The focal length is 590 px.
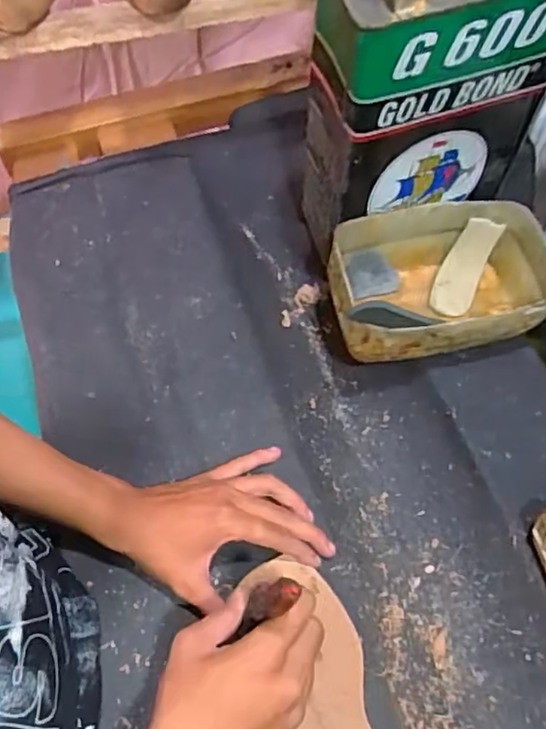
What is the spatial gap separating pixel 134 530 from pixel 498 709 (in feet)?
1.017

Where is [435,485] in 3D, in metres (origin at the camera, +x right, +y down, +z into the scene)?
(0.141, 0.111, 0.536)

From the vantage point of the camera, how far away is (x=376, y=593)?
0.471m

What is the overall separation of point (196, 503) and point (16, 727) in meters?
0.201

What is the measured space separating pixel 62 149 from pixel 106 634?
1.876 ft

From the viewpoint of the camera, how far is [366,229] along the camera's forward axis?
587 millimetres

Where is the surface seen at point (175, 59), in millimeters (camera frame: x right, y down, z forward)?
(-184, -535, 1157)

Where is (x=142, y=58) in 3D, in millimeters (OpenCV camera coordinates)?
(-242, -536, 1147)

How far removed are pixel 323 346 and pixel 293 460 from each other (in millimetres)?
151

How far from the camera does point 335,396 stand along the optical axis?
1.952ft

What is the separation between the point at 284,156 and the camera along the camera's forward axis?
2.390 feet

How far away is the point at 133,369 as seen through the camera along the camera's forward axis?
567 millimetres

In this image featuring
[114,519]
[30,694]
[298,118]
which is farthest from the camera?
[298,118]

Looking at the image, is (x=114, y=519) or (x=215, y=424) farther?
(x=215, y=424)

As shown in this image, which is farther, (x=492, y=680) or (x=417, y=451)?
(x=417, y=451)

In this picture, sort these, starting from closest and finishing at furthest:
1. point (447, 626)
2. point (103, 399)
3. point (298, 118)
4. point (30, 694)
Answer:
1. point (30, 694)
2. point (447, 626)
3. point (103, 399)
4. point (298, 118)

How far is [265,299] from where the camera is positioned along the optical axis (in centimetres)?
64.3

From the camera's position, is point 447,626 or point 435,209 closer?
point 447,626

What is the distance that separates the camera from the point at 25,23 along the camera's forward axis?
0.524 meters

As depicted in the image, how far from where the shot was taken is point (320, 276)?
2.253 feet

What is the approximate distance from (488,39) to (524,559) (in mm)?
382

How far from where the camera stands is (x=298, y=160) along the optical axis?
723 mm

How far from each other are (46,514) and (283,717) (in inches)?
8.55
